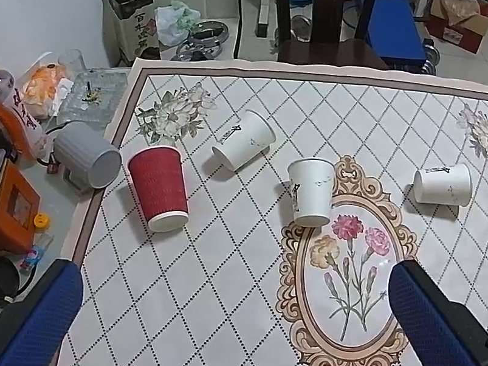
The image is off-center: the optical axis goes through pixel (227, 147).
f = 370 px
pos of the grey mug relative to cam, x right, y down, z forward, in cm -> [-22.9, 0.7, 55.7]
